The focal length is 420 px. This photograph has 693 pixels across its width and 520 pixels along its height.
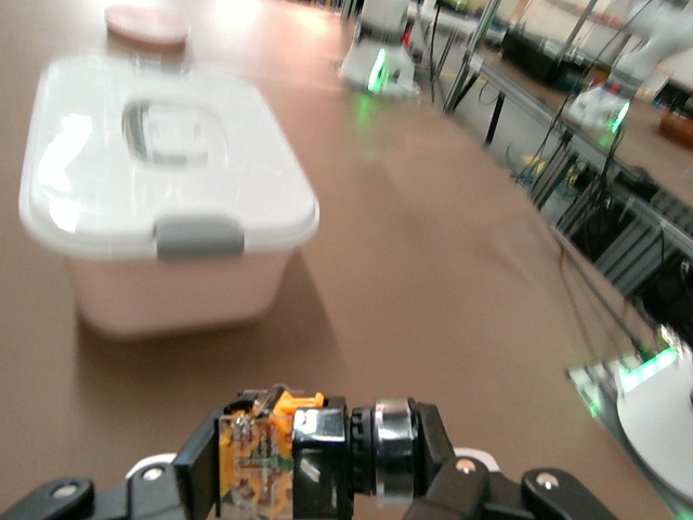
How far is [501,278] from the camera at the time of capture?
0.672m

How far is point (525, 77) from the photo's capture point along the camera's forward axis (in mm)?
1886

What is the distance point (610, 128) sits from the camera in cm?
161.4

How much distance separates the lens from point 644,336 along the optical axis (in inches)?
26.16

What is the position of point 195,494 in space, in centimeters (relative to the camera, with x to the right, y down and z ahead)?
(-4.5, 6.6, 12.0)

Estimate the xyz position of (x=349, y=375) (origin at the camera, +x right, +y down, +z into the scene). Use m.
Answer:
(-0.001, 0.121, 0.457)

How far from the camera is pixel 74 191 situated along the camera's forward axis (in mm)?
324

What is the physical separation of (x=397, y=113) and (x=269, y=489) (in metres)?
1.068

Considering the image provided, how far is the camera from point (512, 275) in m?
0.688

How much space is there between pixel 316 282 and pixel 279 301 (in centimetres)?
6.2

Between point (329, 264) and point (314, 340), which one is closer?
point (314, 340)

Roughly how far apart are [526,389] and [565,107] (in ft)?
5.046

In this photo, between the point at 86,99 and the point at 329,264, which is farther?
the point at 329,264

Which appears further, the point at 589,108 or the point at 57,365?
the point at 589,108

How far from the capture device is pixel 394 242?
2.168 ft

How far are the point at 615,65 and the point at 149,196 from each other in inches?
71.63

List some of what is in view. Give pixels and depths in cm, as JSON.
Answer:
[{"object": "switch", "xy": [287, 450], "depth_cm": 12.6}]

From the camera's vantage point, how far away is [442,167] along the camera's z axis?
91.6 centimetres
